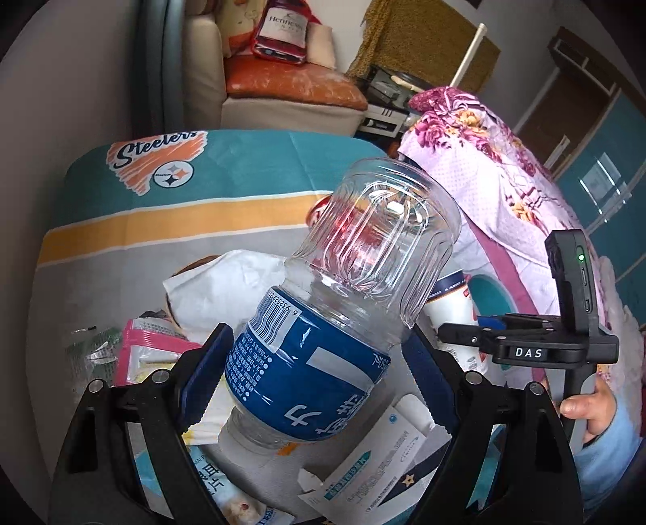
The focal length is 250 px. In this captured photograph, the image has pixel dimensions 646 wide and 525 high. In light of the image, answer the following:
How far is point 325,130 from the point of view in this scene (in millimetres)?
1019

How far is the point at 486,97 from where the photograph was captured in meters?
1.46

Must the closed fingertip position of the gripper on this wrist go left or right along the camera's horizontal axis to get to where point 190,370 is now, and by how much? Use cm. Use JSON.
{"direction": "left", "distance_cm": 4.5}

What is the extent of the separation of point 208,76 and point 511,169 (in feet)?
3.34

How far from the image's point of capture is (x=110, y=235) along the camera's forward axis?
21.4 cm

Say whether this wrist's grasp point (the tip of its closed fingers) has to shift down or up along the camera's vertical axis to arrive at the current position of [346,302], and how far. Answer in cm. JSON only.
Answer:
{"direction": "up", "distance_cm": 2.0}

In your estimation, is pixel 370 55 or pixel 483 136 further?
pixel 370 55

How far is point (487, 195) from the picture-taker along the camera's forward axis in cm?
51.9

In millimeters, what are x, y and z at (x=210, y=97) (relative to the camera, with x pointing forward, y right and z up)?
(705, -391, 611)

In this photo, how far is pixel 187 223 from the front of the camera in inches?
10.01

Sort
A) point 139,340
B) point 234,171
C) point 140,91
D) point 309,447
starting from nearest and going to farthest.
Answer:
point 139,340 → point 309,447 → point 234,171 → point 140,91

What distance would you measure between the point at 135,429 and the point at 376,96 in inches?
73.79

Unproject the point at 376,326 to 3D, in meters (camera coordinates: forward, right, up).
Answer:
(0.090, 0.023, -0.024)

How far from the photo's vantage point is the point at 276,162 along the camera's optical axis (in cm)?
35.0

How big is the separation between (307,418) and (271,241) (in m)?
0.22

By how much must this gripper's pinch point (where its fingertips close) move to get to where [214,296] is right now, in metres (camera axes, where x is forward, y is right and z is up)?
(0.064, -0.085, 0.006)

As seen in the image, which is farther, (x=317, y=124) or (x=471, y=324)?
(x=317, y=124)

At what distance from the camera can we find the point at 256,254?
0.744 feet

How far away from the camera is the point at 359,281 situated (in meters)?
0.09

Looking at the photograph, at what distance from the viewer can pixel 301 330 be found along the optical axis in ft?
0.26

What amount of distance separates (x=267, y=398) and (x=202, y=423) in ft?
0.35

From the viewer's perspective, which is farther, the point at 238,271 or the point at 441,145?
the point at 441,145

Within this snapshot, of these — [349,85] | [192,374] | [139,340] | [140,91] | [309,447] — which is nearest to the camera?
[192,374]

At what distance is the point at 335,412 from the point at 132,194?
1.083 ft

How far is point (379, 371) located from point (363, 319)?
0.02m

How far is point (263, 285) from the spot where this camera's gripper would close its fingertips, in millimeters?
88

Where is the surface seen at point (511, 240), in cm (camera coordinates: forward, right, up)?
(47.0, 48.0, 5.4)
